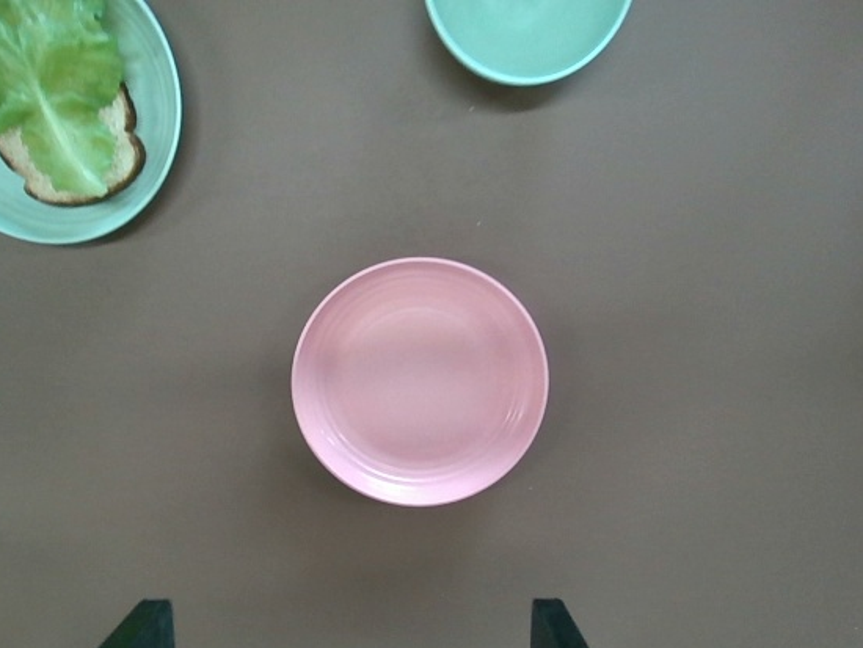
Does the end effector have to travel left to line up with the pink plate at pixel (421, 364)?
no

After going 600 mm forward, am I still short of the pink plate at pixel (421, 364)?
no

